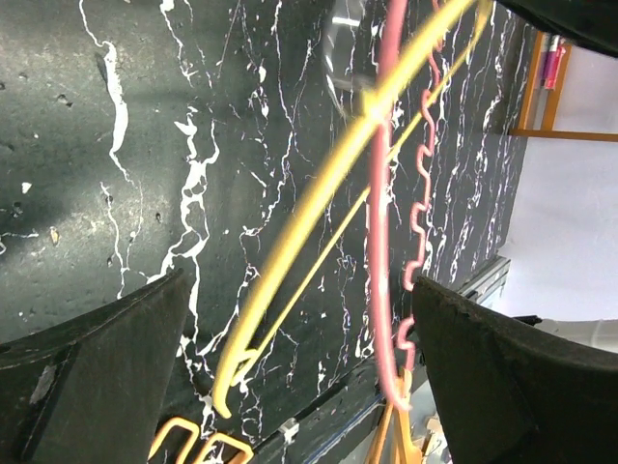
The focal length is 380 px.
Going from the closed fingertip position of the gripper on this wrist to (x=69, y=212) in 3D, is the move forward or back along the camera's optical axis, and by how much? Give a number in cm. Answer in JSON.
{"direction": "forward", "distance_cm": 2.6}

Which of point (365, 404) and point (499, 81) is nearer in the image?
point (365, 404)

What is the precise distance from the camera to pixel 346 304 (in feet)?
1.248

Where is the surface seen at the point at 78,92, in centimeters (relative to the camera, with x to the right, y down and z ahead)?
(-9.9, -6.3, 16.6)

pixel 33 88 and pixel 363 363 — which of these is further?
pixel 363 363

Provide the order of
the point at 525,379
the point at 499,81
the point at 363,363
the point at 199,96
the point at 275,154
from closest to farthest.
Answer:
the point at 525,379
the point at 199,96
the point at 275,154
the point at 363,363
the point at 499,81

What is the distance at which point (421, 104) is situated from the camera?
388mm

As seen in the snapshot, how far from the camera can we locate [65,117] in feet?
0.539

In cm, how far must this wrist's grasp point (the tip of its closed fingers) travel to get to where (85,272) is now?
11.3

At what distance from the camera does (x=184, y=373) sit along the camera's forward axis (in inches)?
9.93

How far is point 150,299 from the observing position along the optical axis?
11.4 cm

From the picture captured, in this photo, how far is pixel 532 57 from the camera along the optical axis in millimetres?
597

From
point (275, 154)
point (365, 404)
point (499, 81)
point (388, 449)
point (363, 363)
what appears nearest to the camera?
point (275, 154)

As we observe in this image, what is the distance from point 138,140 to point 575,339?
0.539 m

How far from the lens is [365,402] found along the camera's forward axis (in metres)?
0.483

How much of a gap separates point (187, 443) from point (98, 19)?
26.1 centimetres

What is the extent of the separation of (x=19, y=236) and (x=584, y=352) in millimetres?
202

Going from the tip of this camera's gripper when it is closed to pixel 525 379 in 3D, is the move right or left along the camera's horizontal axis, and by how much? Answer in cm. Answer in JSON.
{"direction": "right", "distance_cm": 4.4}

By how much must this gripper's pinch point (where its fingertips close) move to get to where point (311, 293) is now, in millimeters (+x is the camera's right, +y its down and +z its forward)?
(10, 33, 184)

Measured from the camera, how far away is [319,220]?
0.314 metres

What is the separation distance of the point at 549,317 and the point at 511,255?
15.3cm

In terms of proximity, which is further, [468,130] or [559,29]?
[468,130]

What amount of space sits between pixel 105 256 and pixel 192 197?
57 millimetres

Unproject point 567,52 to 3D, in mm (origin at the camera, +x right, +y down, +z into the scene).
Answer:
(469, -321, 662)

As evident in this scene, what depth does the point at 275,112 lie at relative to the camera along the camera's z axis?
25.0 cm

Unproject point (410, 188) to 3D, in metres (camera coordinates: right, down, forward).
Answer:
(0.120, -0.051, 0.418)

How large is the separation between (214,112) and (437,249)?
0.400 m
